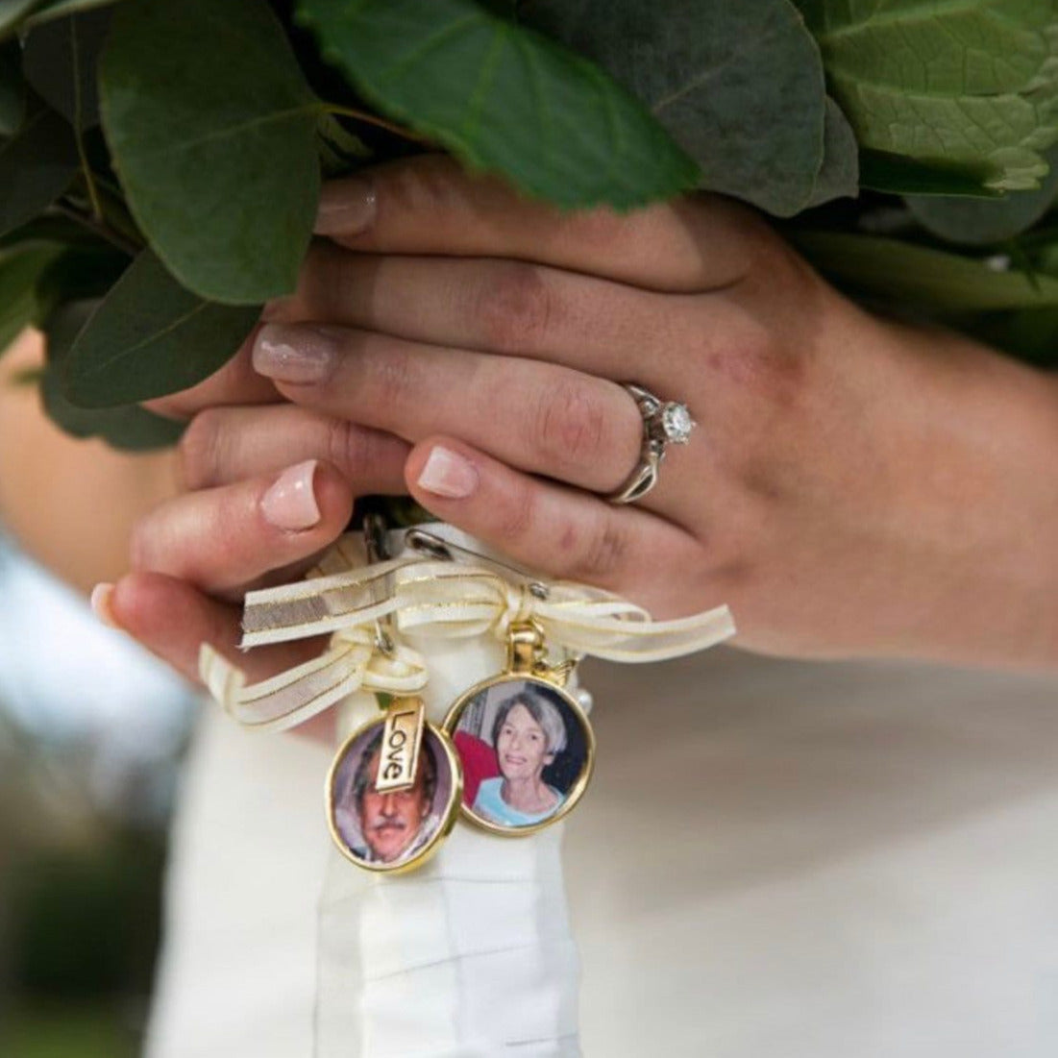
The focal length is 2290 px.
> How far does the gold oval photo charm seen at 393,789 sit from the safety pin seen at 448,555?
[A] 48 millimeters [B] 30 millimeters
A
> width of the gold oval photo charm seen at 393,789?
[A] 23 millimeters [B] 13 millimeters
A
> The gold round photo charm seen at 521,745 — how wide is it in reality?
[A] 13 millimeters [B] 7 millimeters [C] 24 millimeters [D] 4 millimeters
C
